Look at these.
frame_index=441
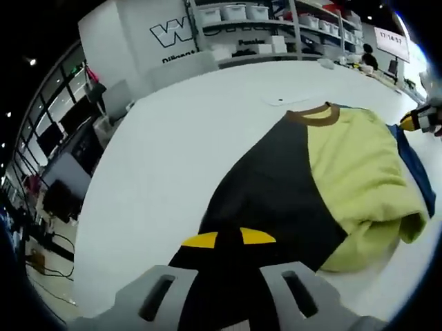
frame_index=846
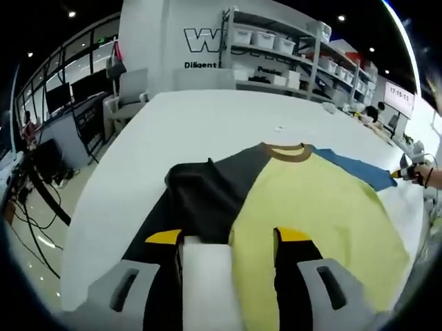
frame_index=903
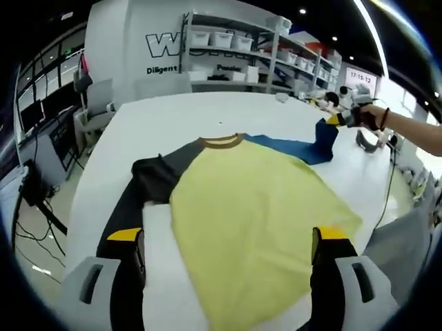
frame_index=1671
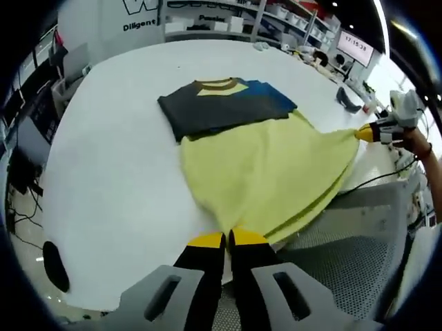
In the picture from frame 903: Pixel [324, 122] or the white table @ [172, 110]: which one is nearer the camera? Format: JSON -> {"estimate": "pixel [324, 122]"}
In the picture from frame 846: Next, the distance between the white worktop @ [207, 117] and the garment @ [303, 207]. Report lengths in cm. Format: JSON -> {"estimate_cm": 36.8}
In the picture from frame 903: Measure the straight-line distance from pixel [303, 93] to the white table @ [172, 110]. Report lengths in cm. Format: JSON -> {"estimate_cm": 132.9}
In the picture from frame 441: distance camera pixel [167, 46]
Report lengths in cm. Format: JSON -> {"estimate_cm": 156.5}
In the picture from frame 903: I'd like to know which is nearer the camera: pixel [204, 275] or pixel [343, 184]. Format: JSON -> {"estimate": "pixel [204, 275]"}
